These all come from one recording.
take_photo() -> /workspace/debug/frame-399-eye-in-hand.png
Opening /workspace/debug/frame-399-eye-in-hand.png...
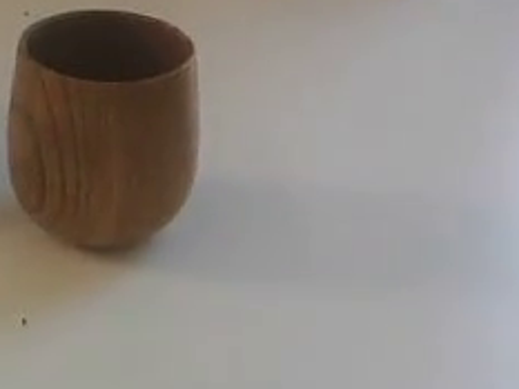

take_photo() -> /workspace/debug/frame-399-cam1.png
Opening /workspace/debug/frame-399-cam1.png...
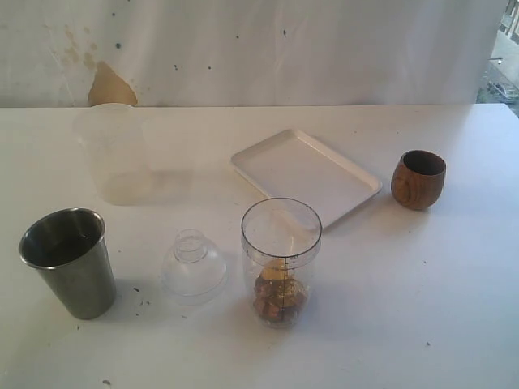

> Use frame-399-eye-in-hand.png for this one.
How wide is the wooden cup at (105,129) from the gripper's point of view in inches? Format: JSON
{"estimate_in": 2.9}
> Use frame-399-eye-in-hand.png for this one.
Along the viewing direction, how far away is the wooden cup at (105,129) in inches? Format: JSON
{"estimate_in": 15.6}
